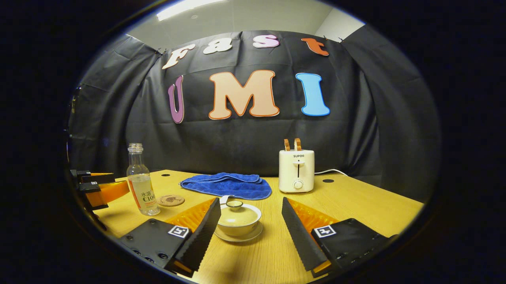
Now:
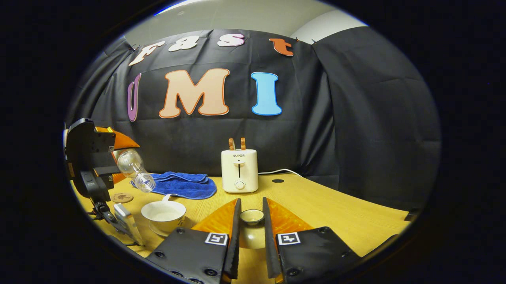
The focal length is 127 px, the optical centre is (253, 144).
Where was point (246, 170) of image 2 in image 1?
[305, 171]
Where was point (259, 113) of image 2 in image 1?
[309, 113]
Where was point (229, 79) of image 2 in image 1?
[276, 80]
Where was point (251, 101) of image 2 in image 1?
[299, 102]
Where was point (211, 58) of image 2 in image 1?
[252, 59]
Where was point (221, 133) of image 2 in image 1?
[273, 134]
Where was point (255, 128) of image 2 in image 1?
[306, 129]
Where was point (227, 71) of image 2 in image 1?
[272, 73]
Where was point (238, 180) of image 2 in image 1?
[297, 180]
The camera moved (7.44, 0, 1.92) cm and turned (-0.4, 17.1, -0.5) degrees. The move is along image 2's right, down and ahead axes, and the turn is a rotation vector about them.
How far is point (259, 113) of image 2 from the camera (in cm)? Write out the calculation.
Match in image 1: (309, 113)
Lens distortion: too large to triangulate
Depth: about 65.0 cm
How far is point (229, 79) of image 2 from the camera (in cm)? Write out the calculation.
Match in image 1: (276, 80)
Lens distortion: too large to triangulate
Depth: about 60.6 cm
